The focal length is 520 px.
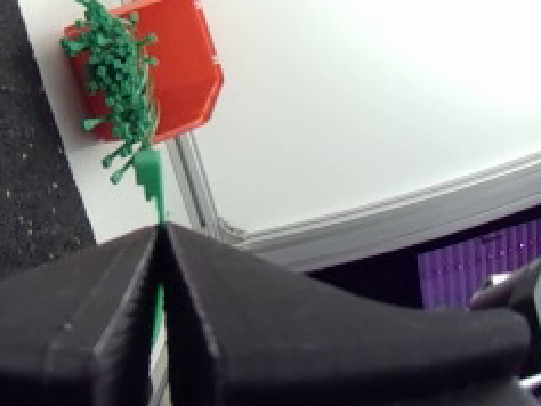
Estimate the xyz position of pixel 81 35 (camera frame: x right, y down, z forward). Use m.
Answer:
(-0.157, -0.139, 0.395)

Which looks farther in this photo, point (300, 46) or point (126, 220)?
point (300, 46)

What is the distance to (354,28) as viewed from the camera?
77.1 cm

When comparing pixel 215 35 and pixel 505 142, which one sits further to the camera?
pixel 505 142

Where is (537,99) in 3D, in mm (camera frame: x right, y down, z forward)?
(471, -152, 805)

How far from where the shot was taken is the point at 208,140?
0.844 metres

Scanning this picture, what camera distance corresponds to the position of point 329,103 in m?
0.816

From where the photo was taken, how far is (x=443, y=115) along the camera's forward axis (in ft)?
2.687

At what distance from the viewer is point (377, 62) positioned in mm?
790

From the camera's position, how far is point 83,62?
489 mm

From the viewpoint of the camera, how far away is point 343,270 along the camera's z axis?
6.725 feet

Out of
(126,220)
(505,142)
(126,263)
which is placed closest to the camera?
(126,263)

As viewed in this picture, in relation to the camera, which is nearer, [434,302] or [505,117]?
[505,117]

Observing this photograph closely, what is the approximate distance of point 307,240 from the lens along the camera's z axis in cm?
85.9

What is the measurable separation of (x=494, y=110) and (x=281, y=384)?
875 millimetres

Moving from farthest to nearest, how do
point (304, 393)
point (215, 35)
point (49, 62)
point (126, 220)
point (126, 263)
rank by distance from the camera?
point (215, 35) → point (126, 220) → point (49, 62) → point (126, 263) → point (304, 393)

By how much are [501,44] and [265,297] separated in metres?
0.848

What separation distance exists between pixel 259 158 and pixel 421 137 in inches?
10.74

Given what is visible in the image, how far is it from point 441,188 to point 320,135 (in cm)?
22.7

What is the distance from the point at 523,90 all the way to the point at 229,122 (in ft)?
1.672

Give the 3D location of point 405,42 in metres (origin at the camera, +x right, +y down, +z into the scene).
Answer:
(0.221, -0.243, 0.777)

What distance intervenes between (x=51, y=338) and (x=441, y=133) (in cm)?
85.0

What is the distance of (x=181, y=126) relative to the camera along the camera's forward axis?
529mm
